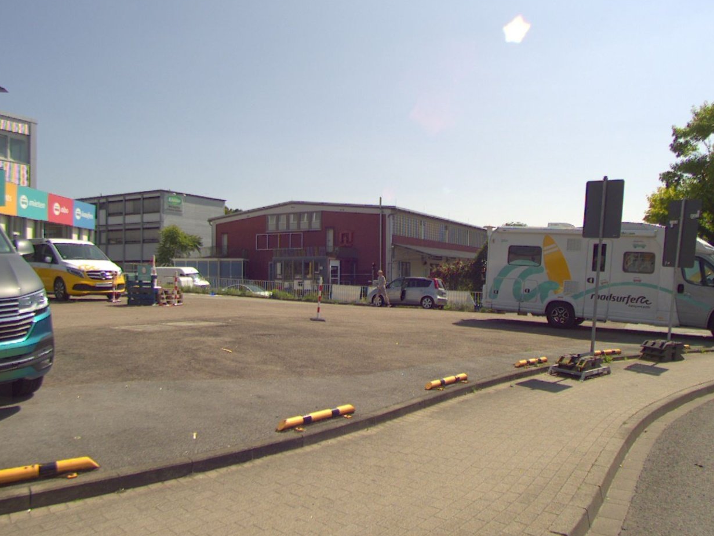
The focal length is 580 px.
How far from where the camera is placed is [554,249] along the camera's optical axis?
51.8 ft

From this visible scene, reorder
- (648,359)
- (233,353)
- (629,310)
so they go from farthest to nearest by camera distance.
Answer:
(629,310) → (648,359) → (233,353)

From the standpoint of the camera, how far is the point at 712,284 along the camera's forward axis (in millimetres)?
14066

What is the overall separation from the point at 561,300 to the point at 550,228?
6.16 feet

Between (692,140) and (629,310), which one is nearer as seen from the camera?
(629,310)

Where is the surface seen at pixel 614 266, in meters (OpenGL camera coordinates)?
(6.61, 0.04, -15.06)

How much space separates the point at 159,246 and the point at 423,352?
172ft

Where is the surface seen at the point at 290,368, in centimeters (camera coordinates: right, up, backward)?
(-85, -122, -726)

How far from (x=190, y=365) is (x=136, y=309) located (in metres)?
7.44

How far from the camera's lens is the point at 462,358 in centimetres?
884

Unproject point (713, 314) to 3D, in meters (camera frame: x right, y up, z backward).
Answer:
(8.51, -1.07, -14.10)

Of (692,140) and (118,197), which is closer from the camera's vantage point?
(692,140)

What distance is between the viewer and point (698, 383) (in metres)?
8.63

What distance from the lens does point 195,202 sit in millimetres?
69471

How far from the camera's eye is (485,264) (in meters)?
17.3

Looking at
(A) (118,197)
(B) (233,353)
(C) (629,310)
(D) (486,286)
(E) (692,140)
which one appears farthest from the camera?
(A) (118,197)

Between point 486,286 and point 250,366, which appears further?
point 486,286

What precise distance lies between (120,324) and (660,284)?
1256 cm

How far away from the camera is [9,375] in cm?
438

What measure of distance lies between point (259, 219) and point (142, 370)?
5183 cm

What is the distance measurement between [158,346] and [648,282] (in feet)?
40.1

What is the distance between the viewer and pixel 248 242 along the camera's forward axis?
58110 mm

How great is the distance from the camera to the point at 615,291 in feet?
49.2
